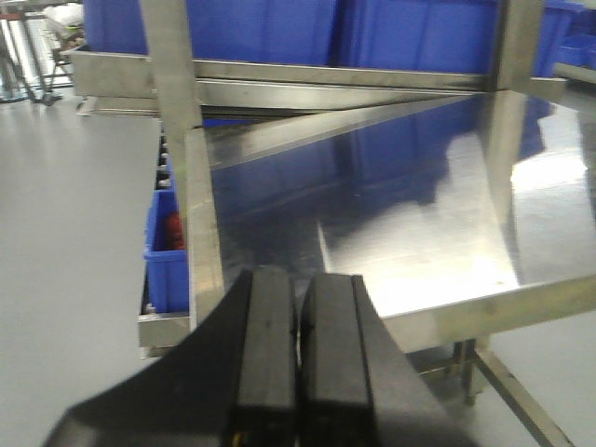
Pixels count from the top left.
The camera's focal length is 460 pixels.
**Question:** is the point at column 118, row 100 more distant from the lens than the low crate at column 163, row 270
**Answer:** No.

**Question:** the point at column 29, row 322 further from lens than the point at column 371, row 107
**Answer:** Yes.

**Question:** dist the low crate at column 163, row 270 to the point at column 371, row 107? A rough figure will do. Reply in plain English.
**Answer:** The real-world distance between the low crate at column 163, row 270 and the point at column 371, row 107 is approximately 52cm.

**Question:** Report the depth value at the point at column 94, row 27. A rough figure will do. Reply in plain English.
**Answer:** In camera coordinates, the point at column 94, row 27 has a depth of 77cm.

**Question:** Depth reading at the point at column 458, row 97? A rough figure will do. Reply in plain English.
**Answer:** The z-distance from the camera to the point at column 458, row 97 is 84cm.

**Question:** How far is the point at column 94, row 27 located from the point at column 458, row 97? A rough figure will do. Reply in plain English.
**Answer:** The Euclidean distance from the point at column 94, row 27 to the point at column 458, row 97 measures 65cm.

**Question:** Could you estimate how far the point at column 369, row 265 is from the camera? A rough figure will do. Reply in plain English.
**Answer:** The image puts the point at column 369, row 265 at a depth of 37cm.

